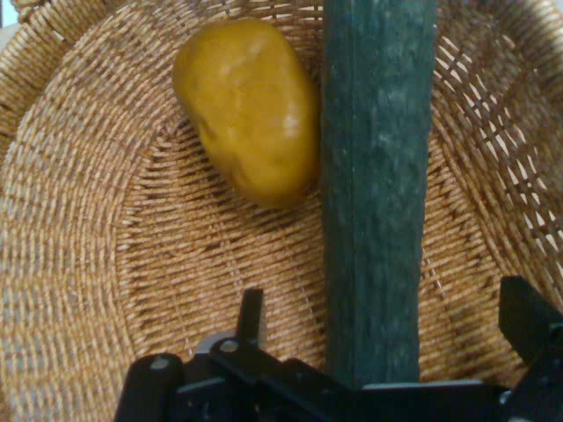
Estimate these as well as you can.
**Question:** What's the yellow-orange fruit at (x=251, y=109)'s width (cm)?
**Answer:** About 5.2 cm.

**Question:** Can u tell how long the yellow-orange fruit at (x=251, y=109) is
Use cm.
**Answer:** Maybe 8.5 cm.

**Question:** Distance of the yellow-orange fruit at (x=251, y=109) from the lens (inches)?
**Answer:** Close to 8.4 in.

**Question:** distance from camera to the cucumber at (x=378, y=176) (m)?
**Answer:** 0.181 m from the camera.

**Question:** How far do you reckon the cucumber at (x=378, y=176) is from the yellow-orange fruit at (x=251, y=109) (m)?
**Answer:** Around 0.063 m.

